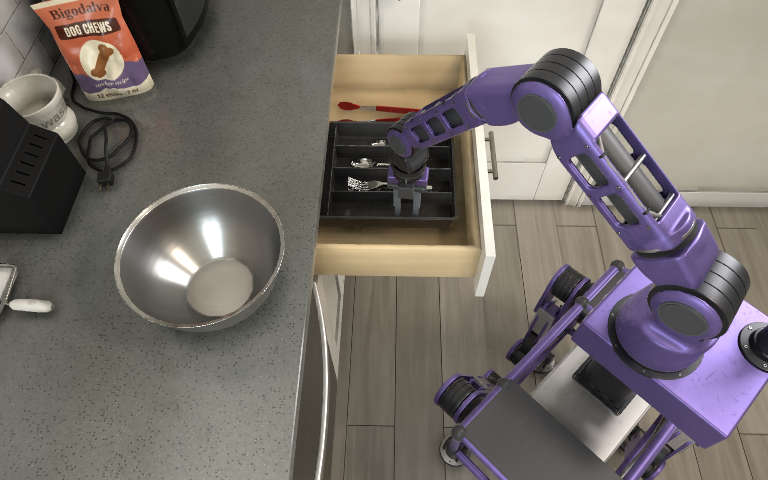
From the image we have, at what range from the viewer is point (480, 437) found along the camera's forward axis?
1.178 meters

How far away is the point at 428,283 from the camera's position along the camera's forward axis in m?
2.006

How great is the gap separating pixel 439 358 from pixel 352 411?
33.1 centimetres

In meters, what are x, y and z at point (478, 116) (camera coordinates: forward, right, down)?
(0.829, 0.139, -0.182)

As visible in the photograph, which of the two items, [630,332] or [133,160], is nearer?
[630,332]

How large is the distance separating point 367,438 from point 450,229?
80.4 cm

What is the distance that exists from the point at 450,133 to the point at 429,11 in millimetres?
747

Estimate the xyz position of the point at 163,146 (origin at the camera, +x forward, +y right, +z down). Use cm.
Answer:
(115.2, -45.1, -19.1)

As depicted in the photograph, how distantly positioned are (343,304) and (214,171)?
3.100 feet

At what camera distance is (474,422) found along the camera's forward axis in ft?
3.920

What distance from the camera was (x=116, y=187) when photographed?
109.6 cm

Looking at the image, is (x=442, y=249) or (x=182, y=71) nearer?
(x=442, y=249)

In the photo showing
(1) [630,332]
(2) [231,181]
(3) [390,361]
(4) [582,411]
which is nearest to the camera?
(1) [630,332]

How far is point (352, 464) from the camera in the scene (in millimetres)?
1681

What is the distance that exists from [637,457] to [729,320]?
0.612 m

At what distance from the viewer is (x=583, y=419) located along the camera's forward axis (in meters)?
1.227

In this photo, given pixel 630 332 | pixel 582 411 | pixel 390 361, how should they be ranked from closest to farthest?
pixel 630 332 < pixel 582 411 < pixel 390 361

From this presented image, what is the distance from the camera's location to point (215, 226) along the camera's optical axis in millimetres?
990

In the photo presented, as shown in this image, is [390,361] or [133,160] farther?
[390,361]

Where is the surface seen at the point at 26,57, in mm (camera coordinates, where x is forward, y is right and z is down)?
(1193, -758, -387)

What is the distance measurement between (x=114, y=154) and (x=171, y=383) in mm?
509

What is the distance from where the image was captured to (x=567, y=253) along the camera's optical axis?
6.780ft

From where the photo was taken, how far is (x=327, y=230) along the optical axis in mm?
1267
